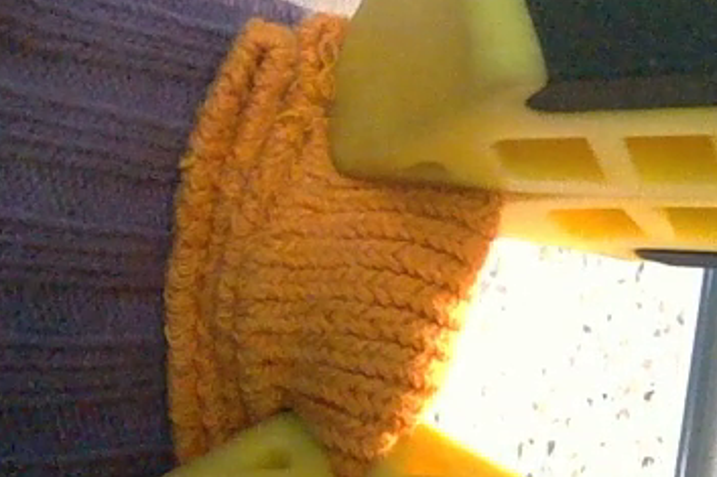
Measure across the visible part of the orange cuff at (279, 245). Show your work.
Actual size ≈ 3.4 cm
Edge pixels: (175, 208), (462, 311)
Size in the image = √((462 − 175)² + (311 − 208)²) = 305 px
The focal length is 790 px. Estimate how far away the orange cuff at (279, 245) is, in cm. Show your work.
Distance from the camera = focal length × actual size / size in the image = 790 × 3.4 / 305 = 8.8 cm
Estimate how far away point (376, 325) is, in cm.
8.0
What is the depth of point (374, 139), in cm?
8.2
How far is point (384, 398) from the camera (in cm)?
7.8
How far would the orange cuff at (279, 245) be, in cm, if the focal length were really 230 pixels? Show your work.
Distance from the camera = focal length × actual size / size in the image = 230 × 3.4 / 305 = 2.6 cm
